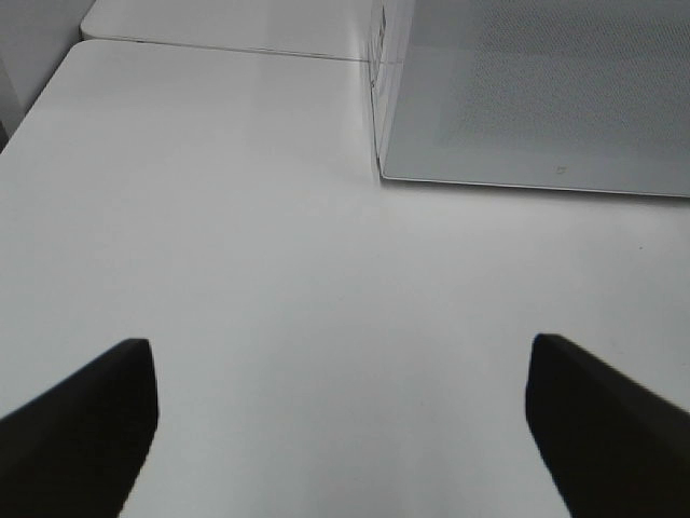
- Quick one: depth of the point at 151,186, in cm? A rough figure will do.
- 50 cm
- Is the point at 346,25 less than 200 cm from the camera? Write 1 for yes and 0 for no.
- 1
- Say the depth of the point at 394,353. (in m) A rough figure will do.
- 0.40 m
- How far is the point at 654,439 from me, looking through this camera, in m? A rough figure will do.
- 0.08 m
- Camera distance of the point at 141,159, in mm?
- 521 mm
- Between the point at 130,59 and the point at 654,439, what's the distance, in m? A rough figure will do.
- 0.68 m
